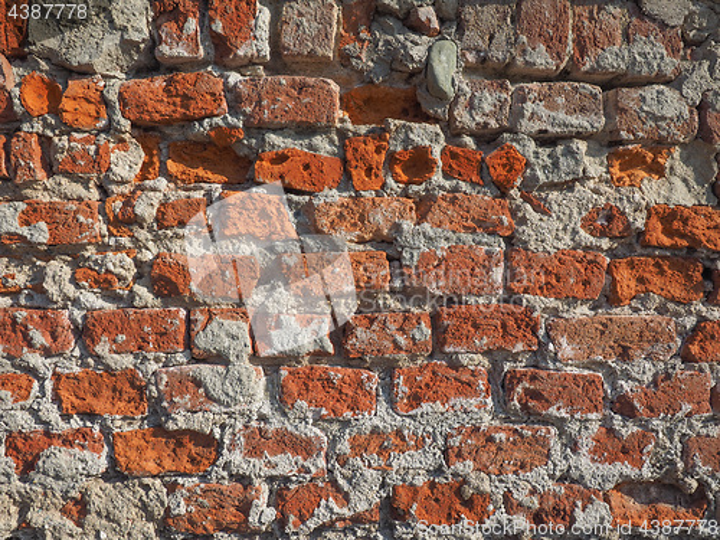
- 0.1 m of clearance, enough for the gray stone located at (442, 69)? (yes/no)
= Yes.
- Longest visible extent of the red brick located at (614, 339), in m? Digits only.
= 0.25
